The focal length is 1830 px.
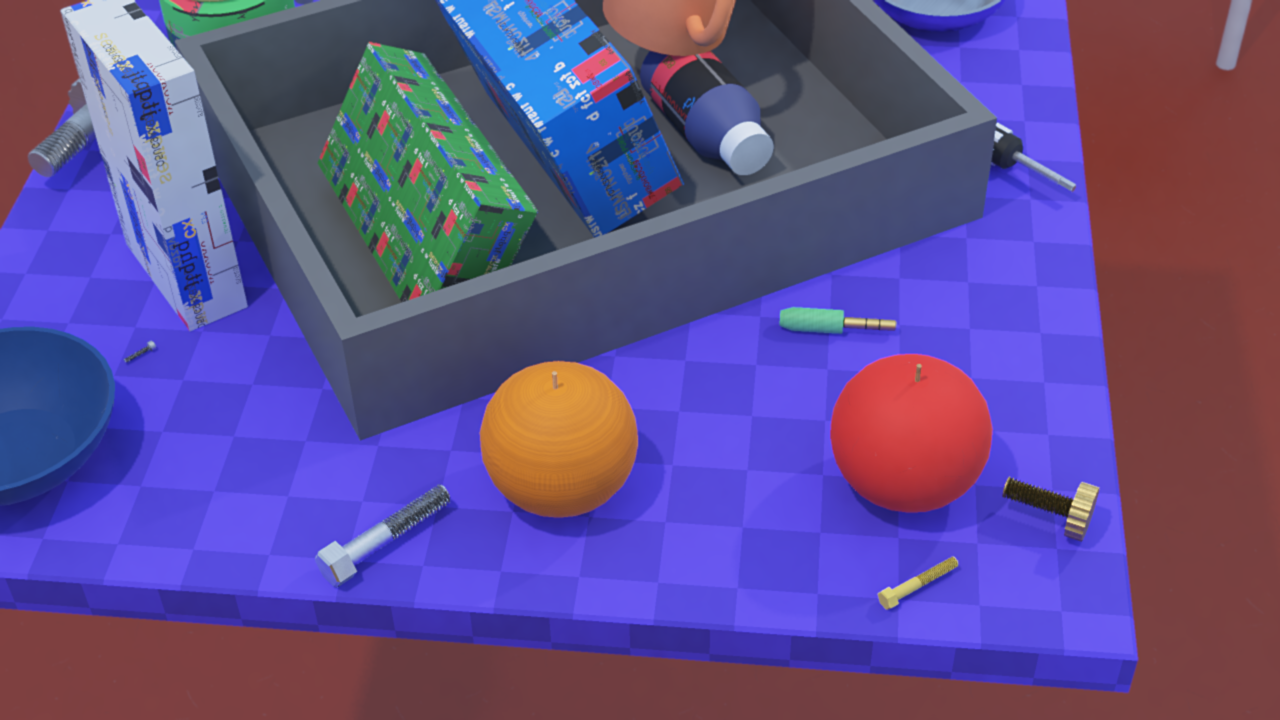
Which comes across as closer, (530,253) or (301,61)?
(530,253)

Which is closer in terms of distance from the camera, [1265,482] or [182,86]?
[182,86]

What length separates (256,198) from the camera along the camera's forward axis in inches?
40.74

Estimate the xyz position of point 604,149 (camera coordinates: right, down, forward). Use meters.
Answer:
(-0.020, -0.121, 1.050)

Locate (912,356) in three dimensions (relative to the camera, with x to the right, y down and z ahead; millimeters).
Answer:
(137, -2, 923)

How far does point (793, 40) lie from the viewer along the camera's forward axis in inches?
48.56

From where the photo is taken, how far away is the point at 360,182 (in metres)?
1.077

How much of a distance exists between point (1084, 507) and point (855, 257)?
0.771 feet

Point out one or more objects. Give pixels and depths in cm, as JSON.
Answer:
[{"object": "bolt", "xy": [378, 536], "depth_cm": 91.7}, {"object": "plug", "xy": [829, 321], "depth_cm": 102.8}]

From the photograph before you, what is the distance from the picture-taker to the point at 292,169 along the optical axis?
114.8cm

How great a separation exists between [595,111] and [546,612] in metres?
0.294

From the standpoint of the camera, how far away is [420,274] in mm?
1016

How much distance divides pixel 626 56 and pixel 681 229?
10.69 inches

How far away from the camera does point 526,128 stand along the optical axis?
1080mm

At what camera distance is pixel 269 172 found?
1.030 metres

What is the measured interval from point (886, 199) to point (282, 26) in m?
0.391

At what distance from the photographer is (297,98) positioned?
3.865 feet

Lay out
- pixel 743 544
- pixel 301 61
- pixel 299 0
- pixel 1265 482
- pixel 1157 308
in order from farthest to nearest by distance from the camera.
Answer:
pixel 1157 308 → pixel 1265 482 → pixel 299 0 → pixel 301 61 → pixel 743 544
